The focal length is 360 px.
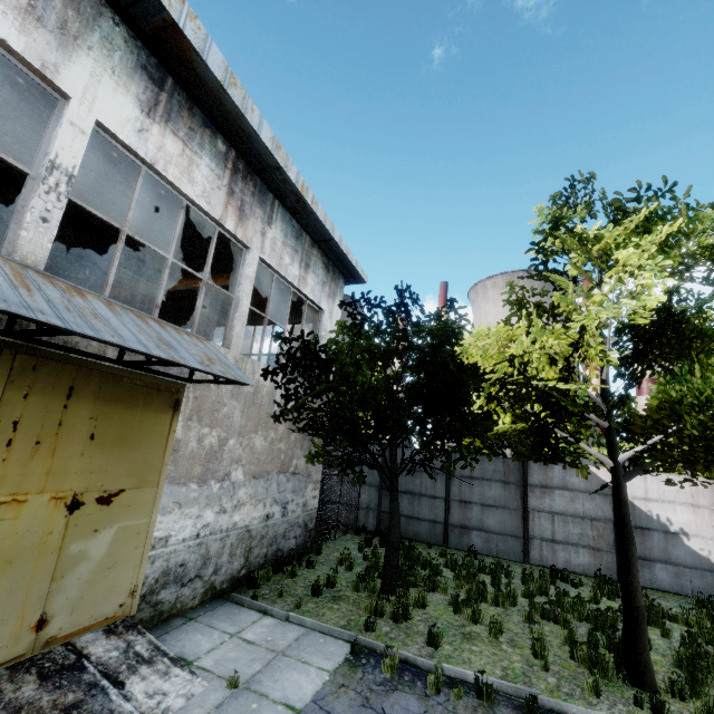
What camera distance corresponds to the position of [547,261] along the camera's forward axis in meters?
8.52

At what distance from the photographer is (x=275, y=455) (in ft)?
32.2

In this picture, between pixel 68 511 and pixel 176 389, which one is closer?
pixel 68 511

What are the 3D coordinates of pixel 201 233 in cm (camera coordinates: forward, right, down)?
(1217, -531, -420)

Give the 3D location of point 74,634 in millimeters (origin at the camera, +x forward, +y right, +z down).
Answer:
(5223, -4137, 4056)

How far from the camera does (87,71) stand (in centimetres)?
539

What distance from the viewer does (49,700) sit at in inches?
169

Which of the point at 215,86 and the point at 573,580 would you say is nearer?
the point at 215,86

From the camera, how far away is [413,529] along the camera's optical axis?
1488cm

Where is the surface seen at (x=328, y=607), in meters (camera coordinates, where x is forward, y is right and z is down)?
(8.01, -0.64, 5.62)

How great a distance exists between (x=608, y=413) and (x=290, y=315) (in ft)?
35.8

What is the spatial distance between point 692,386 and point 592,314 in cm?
255

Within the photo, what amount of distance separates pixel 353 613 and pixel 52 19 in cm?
1152

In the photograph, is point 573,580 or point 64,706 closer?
point 64,706

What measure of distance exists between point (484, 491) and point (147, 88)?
15.5 metres

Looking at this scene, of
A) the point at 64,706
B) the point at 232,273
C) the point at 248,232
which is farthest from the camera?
the point at 232,273

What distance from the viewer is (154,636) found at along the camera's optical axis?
20.4ft

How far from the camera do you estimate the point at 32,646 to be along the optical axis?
15.6 feet

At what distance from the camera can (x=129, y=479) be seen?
599 centimetres

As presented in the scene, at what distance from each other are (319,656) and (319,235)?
1054 centimetres

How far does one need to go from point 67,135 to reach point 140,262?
10832mm

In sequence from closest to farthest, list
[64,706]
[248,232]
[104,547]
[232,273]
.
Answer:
[64,706] → [104,547] → [248,232] → [232,273]

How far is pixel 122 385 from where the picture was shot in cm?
586
